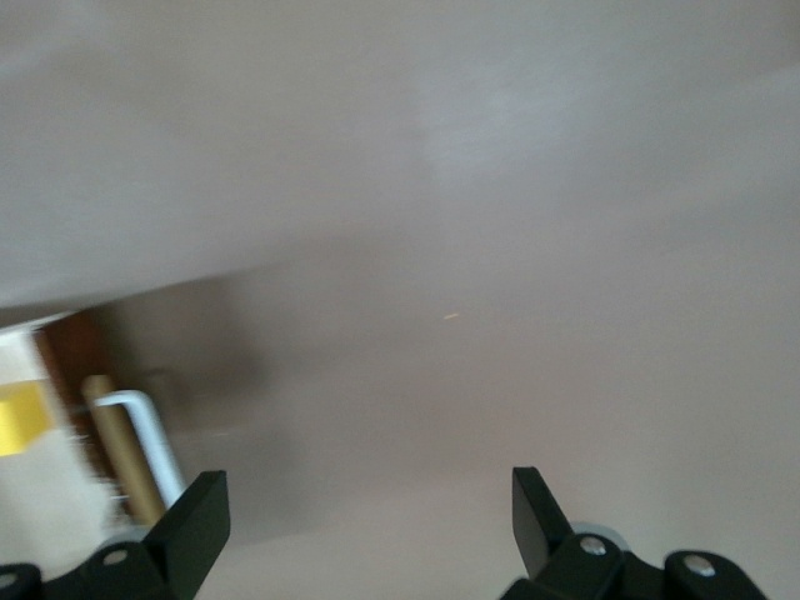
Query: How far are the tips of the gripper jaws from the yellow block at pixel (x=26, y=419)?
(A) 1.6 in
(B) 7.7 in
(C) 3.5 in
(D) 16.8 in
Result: D
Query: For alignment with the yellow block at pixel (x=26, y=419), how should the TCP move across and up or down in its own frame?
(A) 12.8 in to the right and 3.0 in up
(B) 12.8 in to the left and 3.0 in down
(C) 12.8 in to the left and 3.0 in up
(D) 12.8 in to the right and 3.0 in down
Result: B
